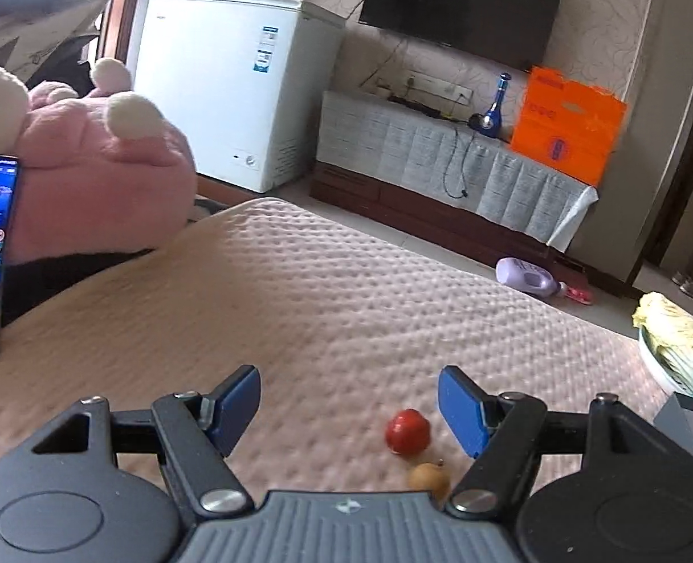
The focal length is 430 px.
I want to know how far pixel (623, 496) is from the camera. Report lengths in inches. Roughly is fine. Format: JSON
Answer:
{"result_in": 2}
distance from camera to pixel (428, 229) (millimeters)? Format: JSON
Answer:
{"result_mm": 1838}
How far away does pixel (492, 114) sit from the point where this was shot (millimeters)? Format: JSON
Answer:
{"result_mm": 1781}
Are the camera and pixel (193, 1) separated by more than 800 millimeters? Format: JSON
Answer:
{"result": true}
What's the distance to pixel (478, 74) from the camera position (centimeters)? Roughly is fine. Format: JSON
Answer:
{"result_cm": 186}
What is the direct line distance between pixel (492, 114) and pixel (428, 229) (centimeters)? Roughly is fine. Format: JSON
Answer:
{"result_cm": 63}
